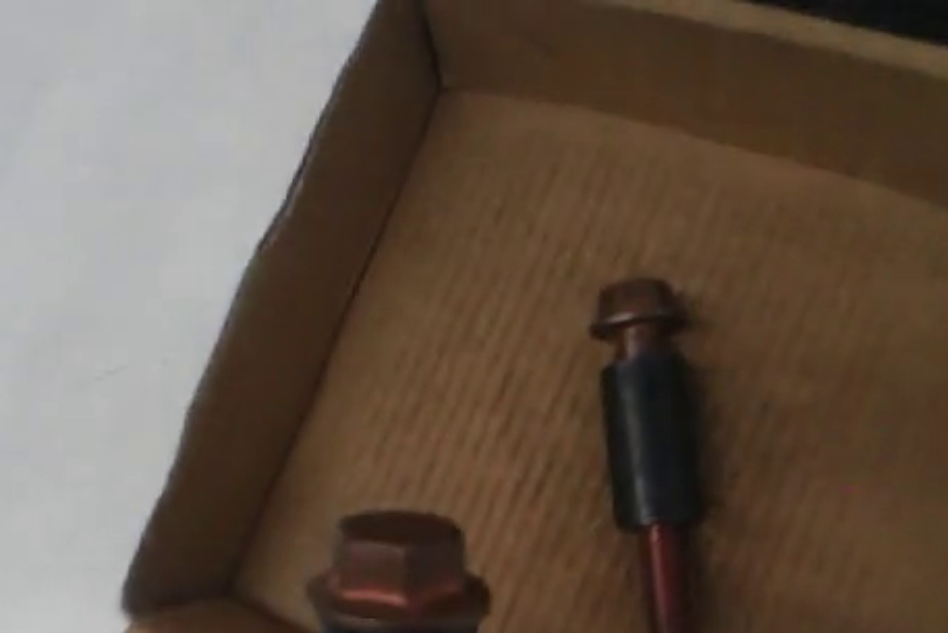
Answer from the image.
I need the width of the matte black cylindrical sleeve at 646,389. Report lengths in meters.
That'd be about 0.018 m.

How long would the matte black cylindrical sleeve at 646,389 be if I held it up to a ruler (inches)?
Looks like 1.4 in.

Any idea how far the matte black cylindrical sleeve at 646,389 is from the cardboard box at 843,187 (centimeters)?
Just about 6.4 cm.

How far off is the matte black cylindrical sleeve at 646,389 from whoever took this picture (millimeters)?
209 mm from the camera.

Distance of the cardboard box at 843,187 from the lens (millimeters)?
The cardboard box at 843,187 sits about 221 mm away.

